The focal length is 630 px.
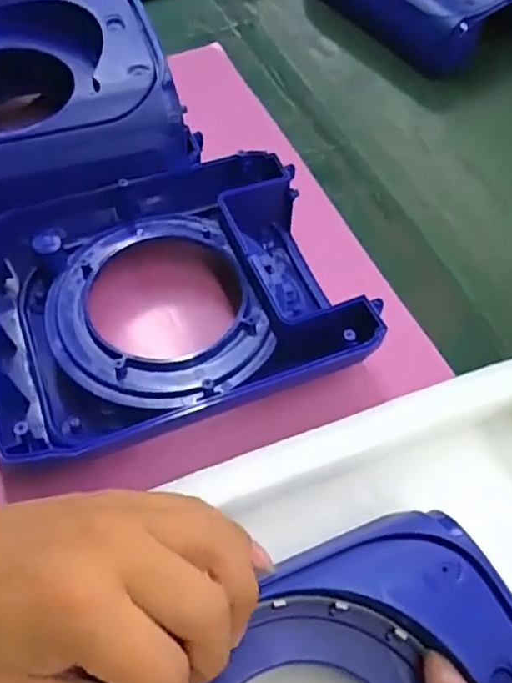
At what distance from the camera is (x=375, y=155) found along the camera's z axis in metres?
0.551

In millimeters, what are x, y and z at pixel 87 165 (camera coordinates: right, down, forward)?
(-108, -113, 400)

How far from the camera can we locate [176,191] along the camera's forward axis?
43.5 centimetres

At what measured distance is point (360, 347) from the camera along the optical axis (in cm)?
35.3

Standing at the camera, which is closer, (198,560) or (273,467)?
(198,560)

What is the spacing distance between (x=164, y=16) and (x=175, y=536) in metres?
0.592

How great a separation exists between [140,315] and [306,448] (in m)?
0.192

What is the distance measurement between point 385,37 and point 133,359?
48.0 cm

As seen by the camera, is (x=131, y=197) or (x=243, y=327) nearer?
(x=243, y=327)

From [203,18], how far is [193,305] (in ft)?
1.155

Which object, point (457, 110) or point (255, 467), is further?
point (457, 110)

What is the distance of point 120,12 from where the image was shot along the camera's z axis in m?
0.438

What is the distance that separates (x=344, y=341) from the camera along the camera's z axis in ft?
1.151

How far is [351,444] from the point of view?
0.336 m

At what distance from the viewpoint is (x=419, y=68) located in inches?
25.10

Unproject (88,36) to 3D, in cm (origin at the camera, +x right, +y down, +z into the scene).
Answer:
(-12.1, -22.1, 44.8)

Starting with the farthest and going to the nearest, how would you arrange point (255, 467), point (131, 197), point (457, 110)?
point (457, 110) → point (131, 197) → point (255, 467)

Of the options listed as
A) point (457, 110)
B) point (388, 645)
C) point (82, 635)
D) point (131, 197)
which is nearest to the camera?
point (82, 635)

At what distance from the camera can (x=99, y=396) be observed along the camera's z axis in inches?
14.01

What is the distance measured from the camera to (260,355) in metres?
0.376

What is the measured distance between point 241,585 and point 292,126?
408mm

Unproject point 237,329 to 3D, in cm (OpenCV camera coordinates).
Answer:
(-1.1, -0.7, 37.6)

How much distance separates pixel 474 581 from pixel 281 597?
0.084m
